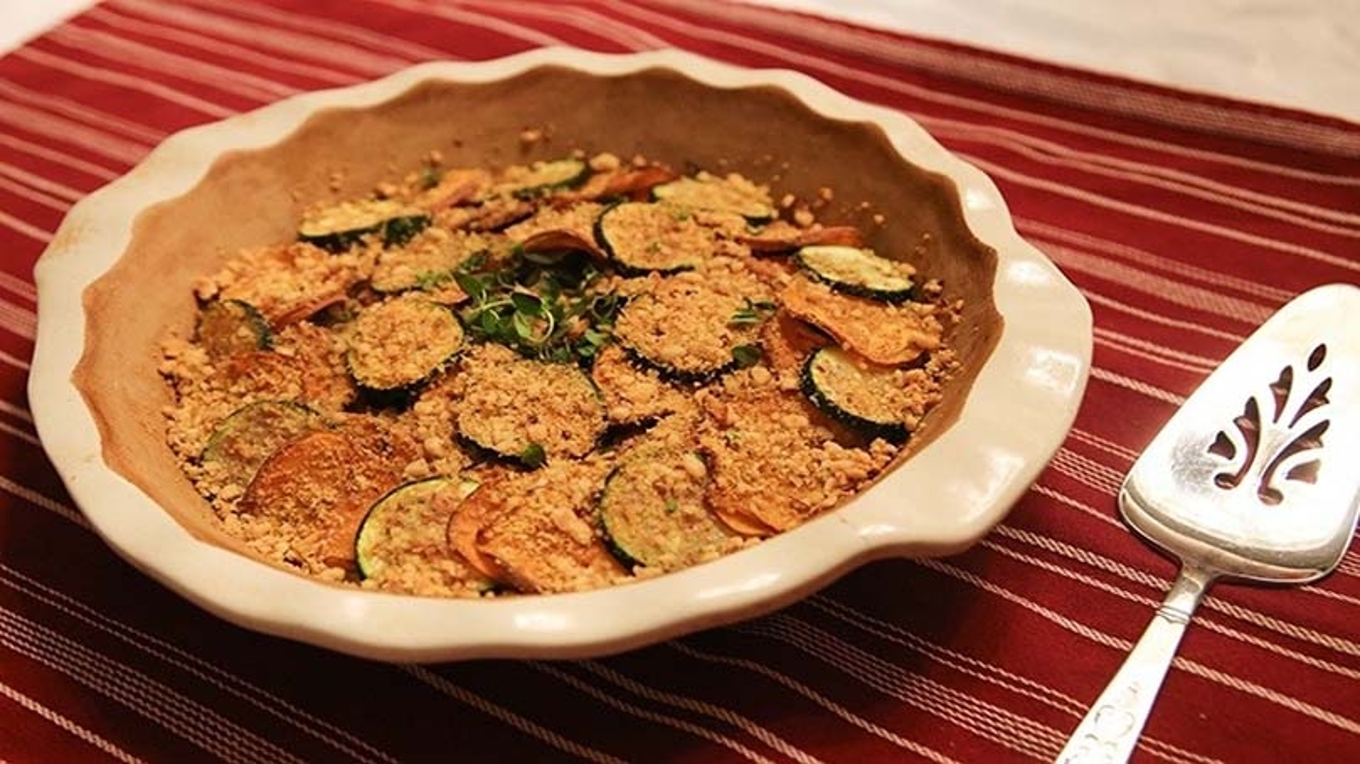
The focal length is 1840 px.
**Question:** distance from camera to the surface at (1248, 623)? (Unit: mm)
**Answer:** 455

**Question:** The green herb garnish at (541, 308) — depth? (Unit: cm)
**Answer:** 52.2

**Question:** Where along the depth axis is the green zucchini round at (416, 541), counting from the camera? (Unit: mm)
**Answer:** 446

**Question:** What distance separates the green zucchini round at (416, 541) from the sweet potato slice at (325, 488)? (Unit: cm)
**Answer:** 3.5

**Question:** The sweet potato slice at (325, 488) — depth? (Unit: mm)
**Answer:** 466

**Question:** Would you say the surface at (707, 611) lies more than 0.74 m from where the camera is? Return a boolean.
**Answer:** False

